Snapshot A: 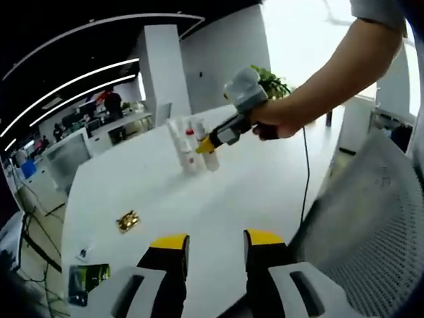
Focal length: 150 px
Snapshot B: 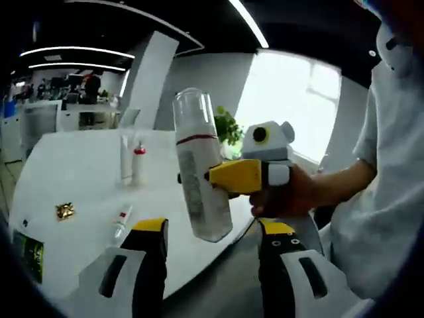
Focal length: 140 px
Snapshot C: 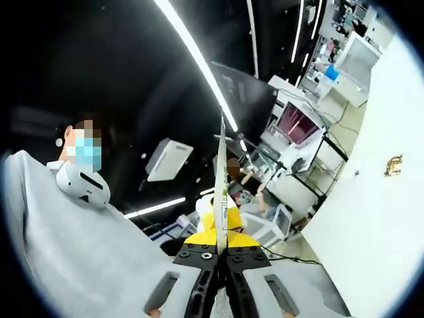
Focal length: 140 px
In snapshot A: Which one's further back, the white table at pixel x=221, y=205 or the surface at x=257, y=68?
The surface at x=257, y=68

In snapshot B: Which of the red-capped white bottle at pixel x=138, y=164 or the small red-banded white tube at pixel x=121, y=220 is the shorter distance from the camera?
The small red-banded white tube

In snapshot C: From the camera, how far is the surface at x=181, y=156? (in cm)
285.7 centimeters

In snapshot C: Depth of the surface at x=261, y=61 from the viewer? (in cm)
310.9 centimeters

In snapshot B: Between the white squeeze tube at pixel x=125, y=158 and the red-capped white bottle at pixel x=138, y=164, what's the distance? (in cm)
5.7 centimeters

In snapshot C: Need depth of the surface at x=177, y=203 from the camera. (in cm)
466.2 centimeters

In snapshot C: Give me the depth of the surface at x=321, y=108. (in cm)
260.1 centimeters

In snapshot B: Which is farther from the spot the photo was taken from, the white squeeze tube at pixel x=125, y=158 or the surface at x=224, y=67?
The surface at x=224, y=67

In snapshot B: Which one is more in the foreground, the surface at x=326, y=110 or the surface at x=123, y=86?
The surface at x=326, y=110

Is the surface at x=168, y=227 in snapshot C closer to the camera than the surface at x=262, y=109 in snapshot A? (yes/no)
No

